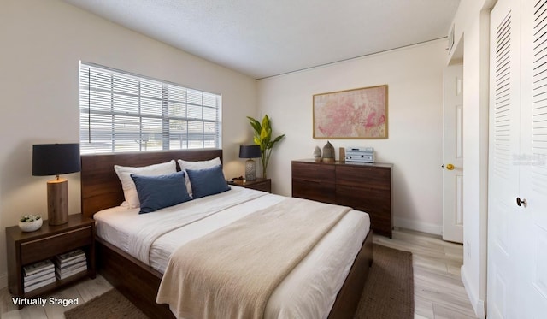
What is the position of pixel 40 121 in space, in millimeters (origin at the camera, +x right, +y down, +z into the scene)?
(-2178, -360, 2062)

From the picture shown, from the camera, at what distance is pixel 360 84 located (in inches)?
138

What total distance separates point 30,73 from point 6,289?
1.89m

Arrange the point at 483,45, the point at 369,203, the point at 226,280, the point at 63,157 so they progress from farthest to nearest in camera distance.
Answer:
the point at 369,203
the point at 63,157
the point at 483,45
the point at 226,280

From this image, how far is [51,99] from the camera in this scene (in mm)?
2119

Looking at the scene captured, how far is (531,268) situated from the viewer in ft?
3.42

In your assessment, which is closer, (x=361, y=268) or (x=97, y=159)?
(x=361, y=268)

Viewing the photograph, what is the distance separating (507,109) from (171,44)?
3.52m

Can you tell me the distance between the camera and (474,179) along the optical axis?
1691mm

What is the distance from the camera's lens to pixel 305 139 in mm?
4117

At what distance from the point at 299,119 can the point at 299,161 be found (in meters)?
0.95

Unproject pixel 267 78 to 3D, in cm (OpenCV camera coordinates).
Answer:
(-13, -167, 454)

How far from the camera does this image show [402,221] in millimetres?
3271

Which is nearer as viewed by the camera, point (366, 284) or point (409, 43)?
point (366, 284)

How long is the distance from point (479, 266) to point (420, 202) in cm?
167

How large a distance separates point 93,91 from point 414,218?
439 cm

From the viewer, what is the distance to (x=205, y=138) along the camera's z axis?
3738 mm

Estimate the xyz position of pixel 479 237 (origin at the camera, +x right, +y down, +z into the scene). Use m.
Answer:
(1.48, 0.56, 1.58)

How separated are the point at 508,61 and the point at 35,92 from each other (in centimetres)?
361

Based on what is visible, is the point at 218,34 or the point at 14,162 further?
the point at 218,34

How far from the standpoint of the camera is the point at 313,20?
96.0 inches

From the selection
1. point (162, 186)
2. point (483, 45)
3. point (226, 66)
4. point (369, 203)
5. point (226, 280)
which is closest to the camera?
point (226, 280)

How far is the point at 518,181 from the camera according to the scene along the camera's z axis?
1.16 meters
